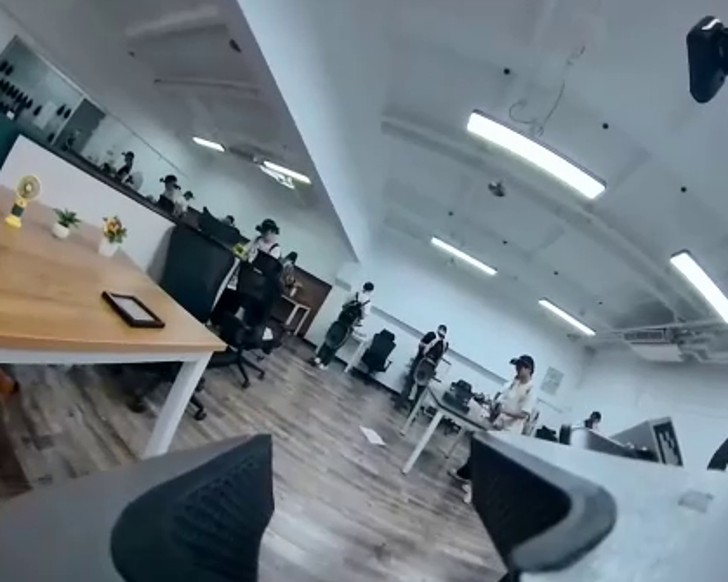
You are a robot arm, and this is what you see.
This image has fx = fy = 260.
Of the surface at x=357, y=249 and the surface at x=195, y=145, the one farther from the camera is the surface at x=195, y=145.
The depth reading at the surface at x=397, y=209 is 5.05 m.
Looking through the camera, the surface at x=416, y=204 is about 4.55 m away.
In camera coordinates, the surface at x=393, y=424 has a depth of 3.35 m.
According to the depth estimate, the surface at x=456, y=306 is 5.06 m from the camera.
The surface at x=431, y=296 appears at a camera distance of 5.18 m.
